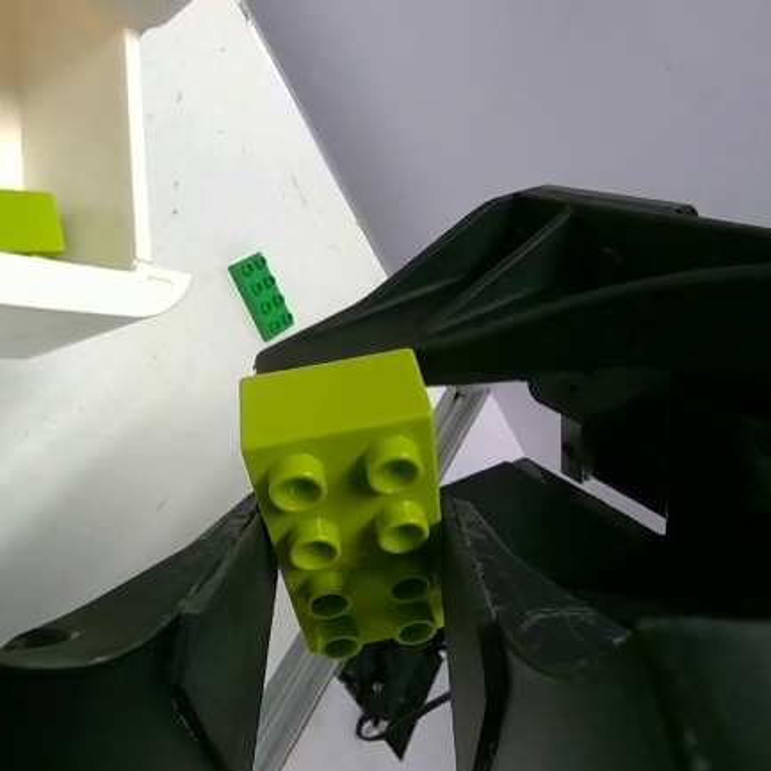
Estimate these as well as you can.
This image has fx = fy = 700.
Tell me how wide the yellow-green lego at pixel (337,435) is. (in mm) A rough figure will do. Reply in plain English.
The yellow-green lego at pixel (337,435) measures 31mm across.
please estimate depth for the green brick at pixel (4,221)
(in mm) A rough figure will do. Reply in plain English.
In this image, the depth of the green brick at pixel (4,221) is roughly 210mm.
